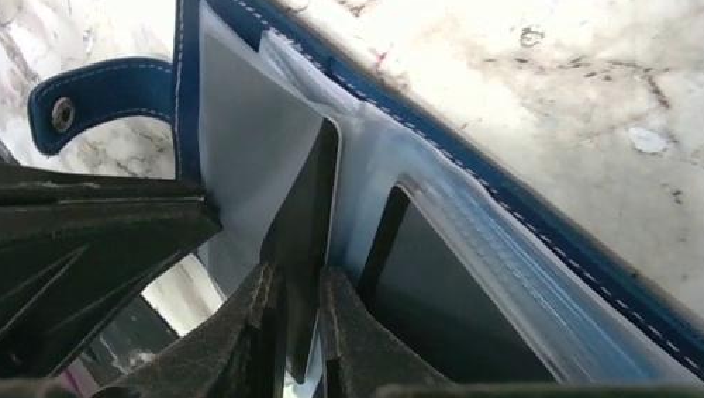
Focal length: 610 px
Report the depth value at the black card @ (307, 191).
The camera is 0.141 metres from the black card @ (307, 191).
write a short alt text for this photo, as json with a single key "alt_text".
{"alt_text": "black gripper fingers at a dark card in a clear plastic sleeve of a blue card holder on a marbled surface"}
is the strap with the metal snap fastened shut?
no, the strap is hanging open.
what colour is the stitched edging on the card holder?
it's dark blue.
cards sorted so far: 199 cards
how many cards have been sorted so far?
199 cards have been sorted so far.
